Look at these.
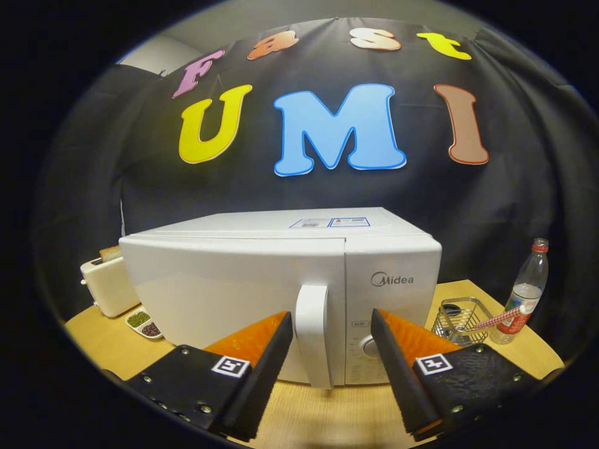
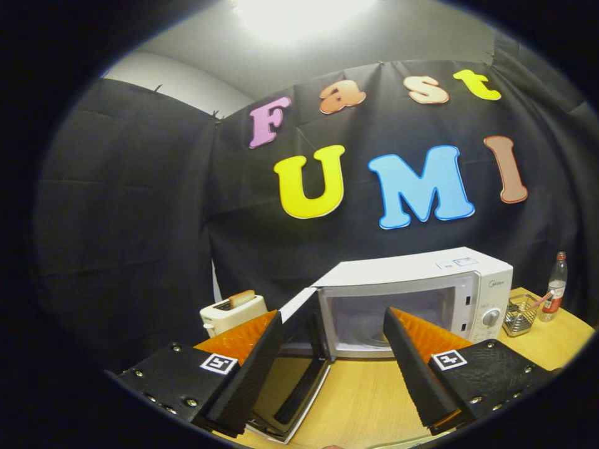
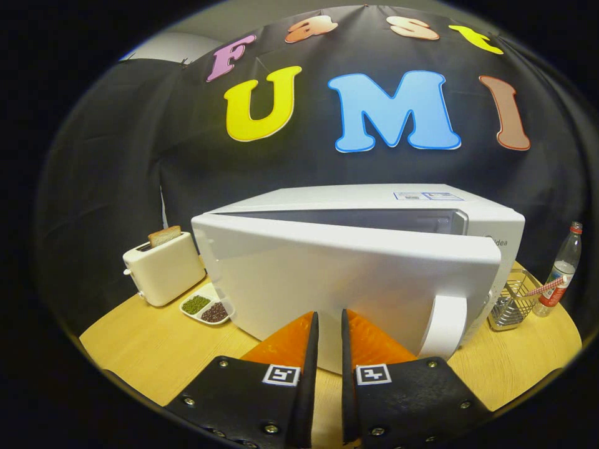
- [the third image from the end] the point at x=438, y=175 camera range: 16 inches
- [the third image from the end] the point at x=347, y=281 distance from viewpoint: 6 inches
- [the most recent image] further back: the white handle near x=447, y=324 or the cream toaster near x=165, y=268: the cream toaster
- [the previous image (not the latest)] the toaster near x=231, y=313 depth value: 19 inches
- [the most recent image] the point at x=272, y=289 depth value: 7 inches
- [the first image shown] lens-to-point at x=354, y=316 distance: 6 inches
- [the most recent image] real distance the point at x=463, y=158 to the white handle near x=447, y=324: 21 inches
